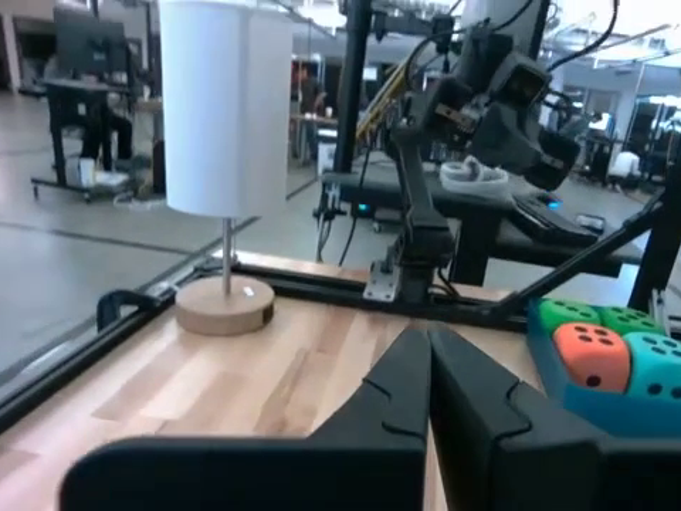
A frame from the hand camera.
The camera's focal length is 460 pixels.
(1) How far is the spot at pixel (463,479) from where the picture was taken (millimeters)? Roughly is fine.
Solution: 73 mm
(2) How far away from the viewer does the spot at pixel (151,246) sit (millimeters)? Roughly is fine.
Solution: 3539 mm
(3) Distance of the spot at pixel (300,276) from the lens (millimeters)? Roughly is fine.
Solution: 831 mm
(4) From this vantage point, how far off is the spot at pixel (95,102) (millimeters)? Roughly is fine.
Solution: 4216 mm
(5) In this image, which is closer: the spot at pixel (407,256) or the spot at pixel (206,374)?
Solution: the spot at pixel (206,374)
(6) The spot at pixel (151,246) is how far from the spot at pixel (407,256) (millimeters)? Roughly is fine.
Solution: 3192 mm
